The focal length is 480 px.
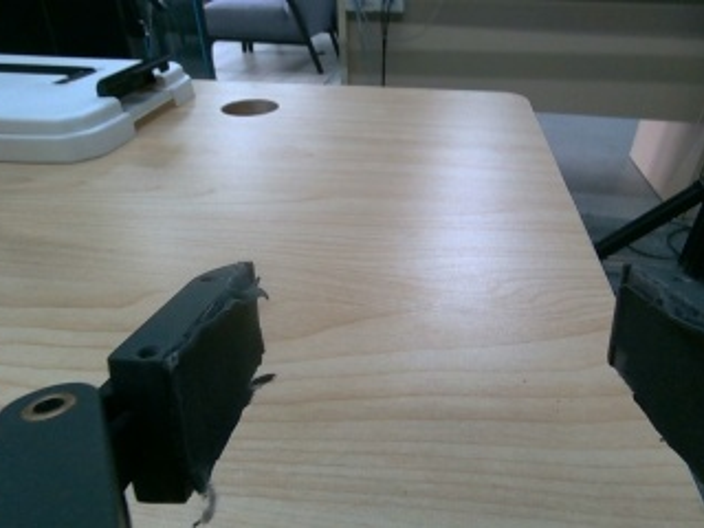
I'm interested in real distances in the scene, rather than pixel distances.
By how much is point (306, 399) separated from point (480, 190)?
7.01 inches

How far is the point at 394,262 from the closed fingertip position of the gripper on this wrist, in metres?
0.112

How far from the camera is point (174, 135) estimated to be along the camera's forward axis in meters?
0.373

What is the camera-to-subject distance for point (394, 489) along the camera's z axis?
0.131 meters

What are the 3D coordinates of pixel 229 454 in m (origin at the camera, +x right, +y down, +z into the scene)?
(-0.035, 0.055, 0.143)

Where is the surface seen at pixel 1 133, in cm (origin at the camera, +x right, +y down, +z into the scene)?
(-22.3, -8.4, 32.6)

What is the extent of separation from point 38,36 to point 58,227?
1.060 metres

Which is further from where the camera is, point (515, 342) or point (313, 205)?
point (313, 205)

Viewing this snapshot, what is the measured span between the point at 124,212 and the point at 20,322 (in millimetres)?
90

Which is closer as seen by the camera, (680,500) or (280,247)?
(680,500)

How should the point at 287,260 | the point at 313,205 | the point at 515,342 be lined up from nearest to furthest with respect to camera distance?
the point at 515,342 → the point at 287,260 → the point at 313,205

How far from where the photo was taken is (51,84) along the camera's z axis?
0.390 meters

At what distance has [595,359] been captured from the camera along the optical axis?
166 mm

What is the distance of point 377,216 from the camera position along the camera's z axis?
0.259 meters

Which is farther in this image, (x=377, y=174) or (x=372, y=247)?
(x=377, y=174)

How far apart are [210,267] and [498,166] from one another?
0.197 meters

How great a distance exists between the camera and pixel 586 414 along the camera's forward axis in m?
0.147

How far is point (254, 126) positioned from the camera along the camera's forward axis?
1.268ft

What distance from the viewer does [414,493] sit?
0.424 ft

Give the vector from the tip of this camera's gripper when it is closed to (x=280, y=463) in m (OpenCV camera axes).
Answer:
(-0.040, 0.051, 0.029)

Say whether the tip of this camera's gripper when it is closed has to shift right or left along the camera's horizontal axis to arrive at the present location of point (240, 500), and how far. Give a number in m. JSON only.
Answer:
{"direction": "left", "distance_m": 0.049}

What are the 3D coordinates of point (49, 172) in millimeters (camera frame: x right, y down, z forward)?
(-190, -58, 319)

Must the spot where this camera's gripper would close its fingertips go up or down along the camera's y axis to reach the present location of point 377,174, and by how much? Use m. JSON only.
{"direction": "up", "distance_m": 0.063}

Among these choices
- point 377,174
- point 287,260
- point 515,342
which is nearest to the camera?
point 515,342

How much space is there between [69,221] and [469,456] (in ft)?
0.777

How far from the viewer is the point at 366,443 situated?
144 millimetres

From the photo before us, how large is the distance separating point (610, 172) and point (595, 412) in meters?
1.607
